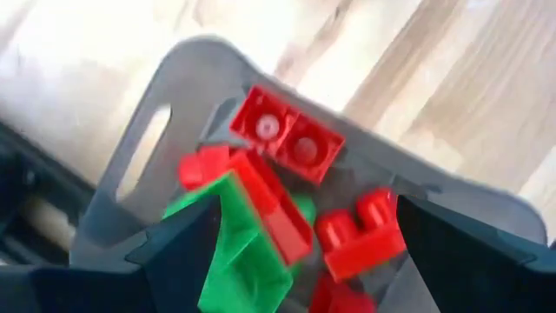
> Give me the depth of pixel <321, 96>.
about 20.8 cm
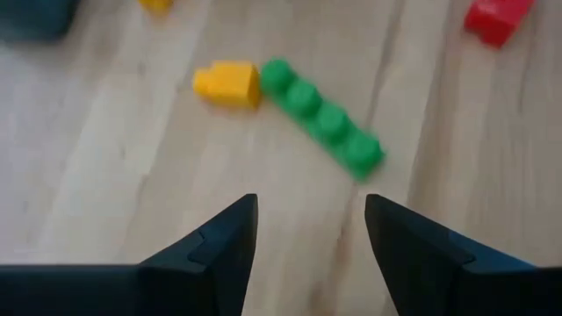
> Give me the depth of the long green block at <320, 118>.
about 22.5 cm
